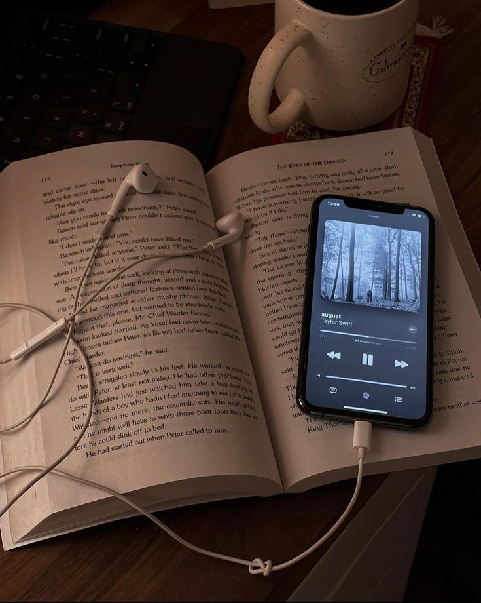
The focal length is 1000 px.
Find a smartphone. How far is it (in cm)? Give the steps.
Position in the image: (367, 312)
Edges: (367, 419), (369, 200)
Span in the image = sqrt((369 - 367)**2 + (419 - 200)**2) = 219 px
Actual span ~ 13.0 cm
Distance from the camera = focal length * actual span / span in the image = 1000 * 13.0 / 219 = 59.4 cm
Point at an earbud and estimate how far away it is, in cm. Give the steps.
Position in the image: (136, 182)
Edges: (106, 212), (151, 168)
Span in the image = sqrt((151 - 106)**2 + (212 - 168)**2) = 63 px
Actual span ~ 3.8 cm
Distance from the camera = focal length * actual span / span in the image = 1000 * 3.8 / 63 = 60.3 cm
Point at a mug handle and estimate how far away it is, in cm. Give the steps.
Position in the image: (268, 81)
Edges: (268, 132), (286, 23)
Span in the image = sqrt((286 - 268)**2 + (132 - 23)**2) = 110 px
Actual span ~ 6.8 cm
Distance from the camera = focal length * actual span / span in the image = 1000 * 6.8 / 110 = 61.8 cm
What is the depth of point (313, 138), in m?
0.675
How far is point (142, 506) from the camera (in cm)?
55.7
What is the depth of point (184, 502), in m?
0.563
